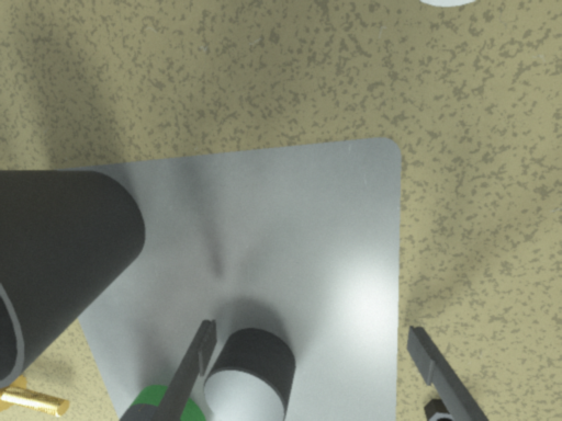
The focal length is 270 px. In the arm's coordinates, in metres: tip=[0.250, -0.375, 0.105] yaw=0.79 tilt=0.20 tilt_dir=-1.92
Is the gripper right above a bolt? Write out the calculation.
Bolt: at (31, 399)
Where the gripper would land: (314, 312)
Error right in the image ≈ -0.237 m
Error up in the image ≈ -0.123 m
Image right, in the arm's axes = (cos(yaw), sin(yaw)) = (cos(0.79), sin(0.79)) = (0.704, 0.710)
Image up, in the arm's axes = (-sin(yaw), cos(yaw)) = (-0.710, 0.704)
Move = error right * image right + error up * image up = -0.237 * (0.704, 0.710) + (-0.123) * (-0.710, 0.704) = (-0.080, -0.255) m
Target = tip + move = (0.250, -0.375) + (-0.080, -0.255) = (0.170, -0.630) m
Distance to move = sqrt((-0.080)^2 + (-0.255)^2) = 0.267 m
Lined up (within 0.02 m)? 0.267 >= 0.02, so no
